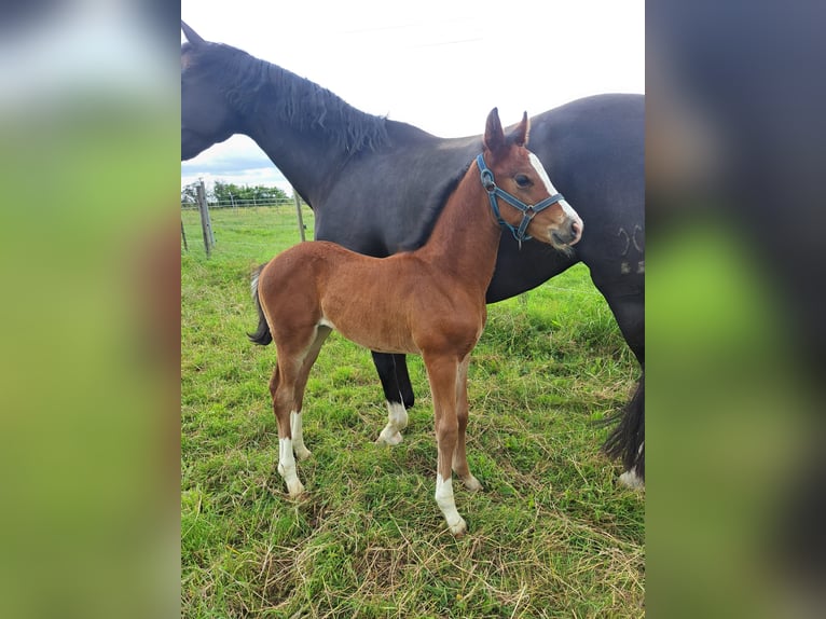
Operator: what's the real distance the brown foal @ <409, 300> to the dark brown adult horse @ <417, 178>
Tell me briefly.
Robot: Looks like 0.47 m.
